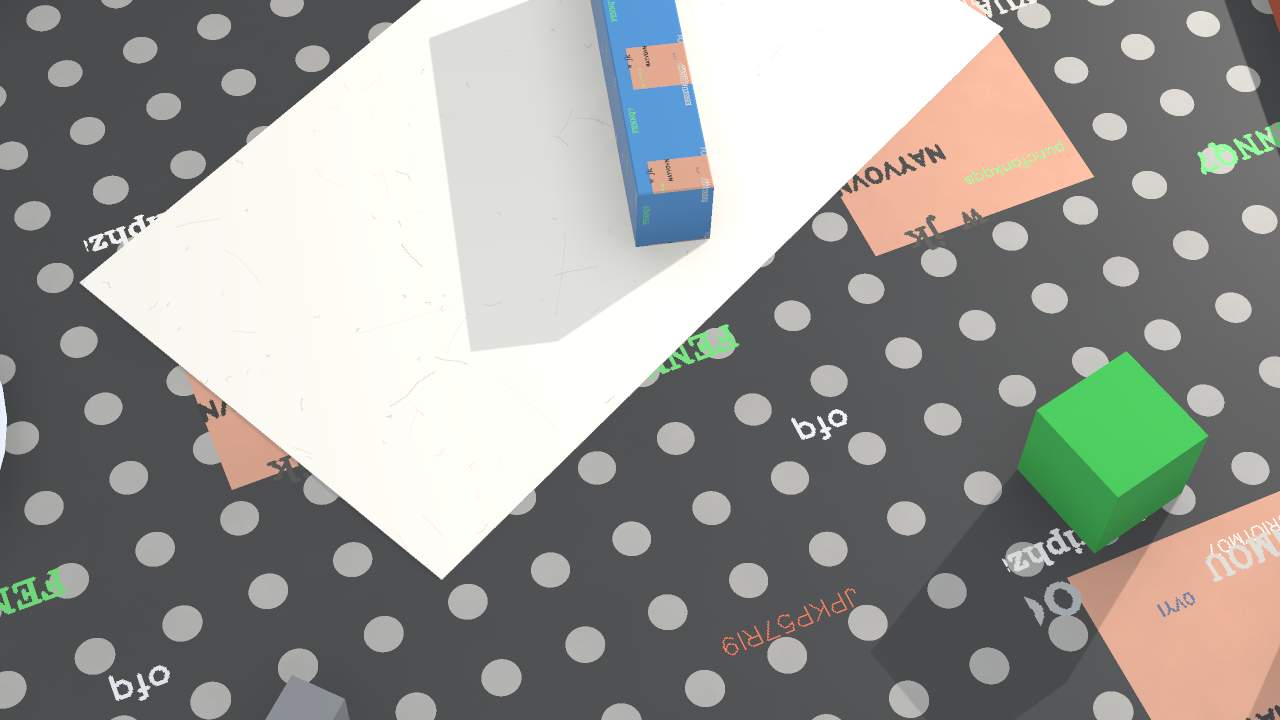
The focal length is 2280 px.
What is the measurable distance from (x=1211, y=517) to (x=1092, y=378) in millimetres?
94

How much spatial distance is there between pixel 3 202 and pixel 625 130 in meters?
0.320

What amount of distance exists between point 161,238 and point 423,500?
204 mm

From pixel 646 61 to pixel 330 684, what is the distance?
0.356 metres

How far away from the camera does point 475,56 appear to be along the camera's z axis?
1.216m

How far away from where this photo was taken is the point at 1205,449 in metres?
1.098

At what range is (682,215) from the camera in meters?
1.135

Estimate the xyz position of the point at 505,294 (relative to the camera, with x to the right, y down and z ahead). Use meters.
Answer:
(-0.067, -0.033, 1.136)

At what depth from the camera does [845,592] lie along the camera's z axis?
3.460 feet

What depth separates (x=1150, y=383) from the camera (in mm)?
1052

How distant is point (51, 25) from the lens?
4.009ft

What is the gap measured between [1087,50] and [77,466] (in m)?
0.572

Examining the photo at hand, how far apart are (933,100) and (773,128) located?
8.8 centimetres

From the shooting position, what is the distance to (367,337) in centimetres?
112.2

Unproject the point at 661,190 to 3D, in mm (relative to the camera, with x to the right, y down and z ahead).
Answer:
(11, -83, 1115)

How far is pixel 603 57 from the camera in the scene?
47.30 inches

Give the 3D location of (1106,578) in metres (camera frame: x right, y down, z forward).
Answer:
(0.217, 0.102, 1.061)

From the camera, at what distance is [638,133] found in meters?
1.133
